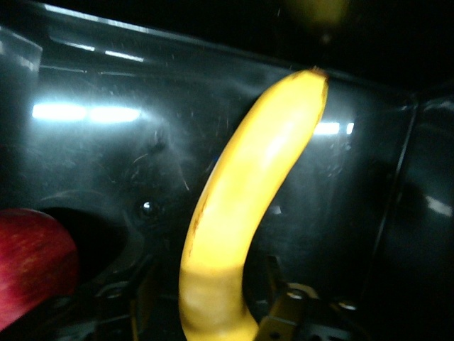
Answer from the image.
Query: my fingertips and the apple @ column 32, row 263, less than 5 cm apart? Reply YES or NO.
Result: NO
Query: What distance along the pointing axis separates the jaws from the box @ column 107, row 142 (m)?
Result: 0.014 m
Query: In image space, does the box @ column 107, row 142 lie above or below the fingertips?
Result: above
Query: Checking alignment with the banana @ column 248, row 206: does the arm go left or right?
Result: right
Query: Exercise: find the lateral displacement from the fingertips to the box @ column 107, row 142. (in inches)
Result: left 2.6 in
